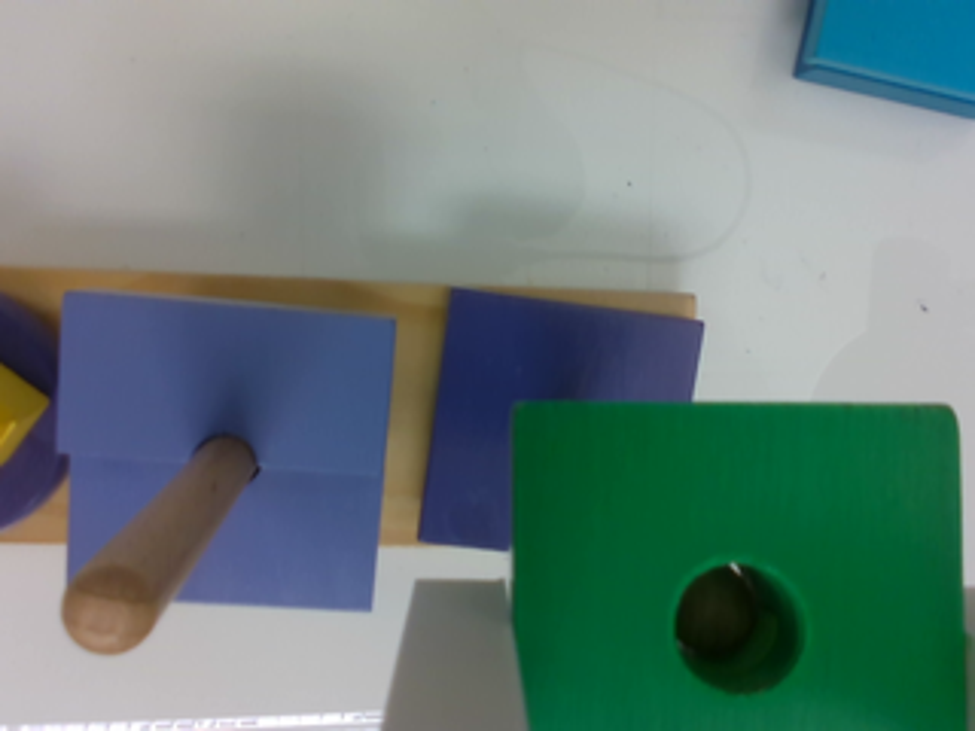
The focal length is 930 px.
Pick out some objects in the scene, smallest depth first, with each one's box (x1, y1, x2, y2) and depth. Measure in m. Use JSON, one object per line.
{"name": "blue block", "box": [58, 292, 396, 609], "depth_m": 0.220}
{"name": "blue block", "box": [420, 289, 704, 551], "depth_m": 0.285}
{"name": "blue block", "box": [795, 0, 975, 119], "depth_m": 0.295}
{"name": "wooden peg board", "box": [0, 268, 695, 545], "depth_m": 0.296}

